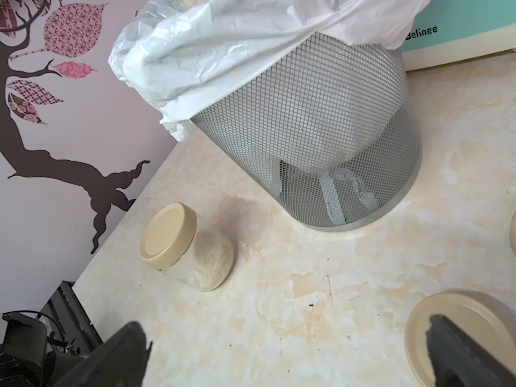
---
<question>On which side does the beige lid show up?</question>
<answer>left</answer>
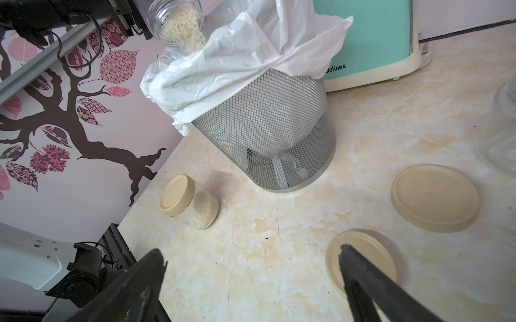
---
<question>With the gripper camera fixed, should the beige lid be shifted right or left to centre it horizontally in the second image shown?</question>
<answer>right</answer>
